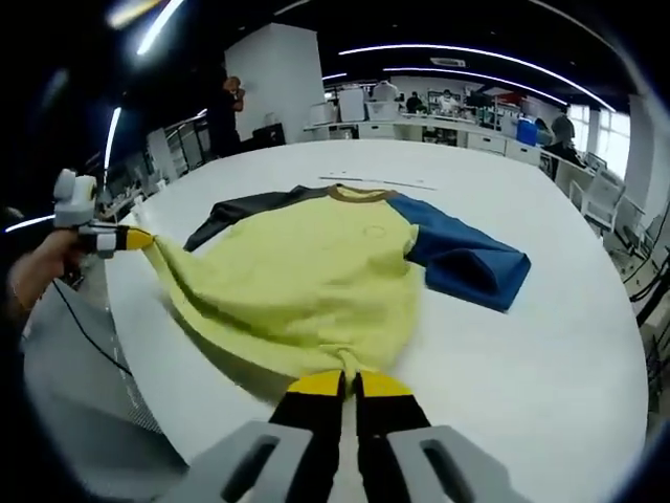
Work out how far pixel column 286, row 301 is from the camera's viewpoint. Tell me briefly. I'd say 0.18 meters.
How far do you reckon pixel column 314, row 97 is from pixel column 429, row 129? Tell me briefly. Roughly 2.66 meters.
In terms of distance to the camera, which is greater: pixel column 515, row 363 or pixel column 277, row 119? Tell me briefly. It would be pixel column 277, row 119.
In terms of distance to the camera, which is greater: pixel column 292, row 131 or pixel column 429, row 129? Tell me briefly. Pixel column 429, row 129, by depth.
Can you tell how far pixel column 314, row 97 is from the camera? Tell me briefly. Pixel column 314, row 97 sits about 2.55 meters away.
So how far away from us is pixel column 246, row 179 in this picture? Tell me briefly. Somewhere near 0.67 meters.
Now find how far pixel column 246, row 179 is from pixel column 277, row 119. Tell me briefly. Straight line: 2.31 meters.
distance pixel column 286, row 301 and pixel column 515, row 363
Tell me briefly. ~0.22 meters
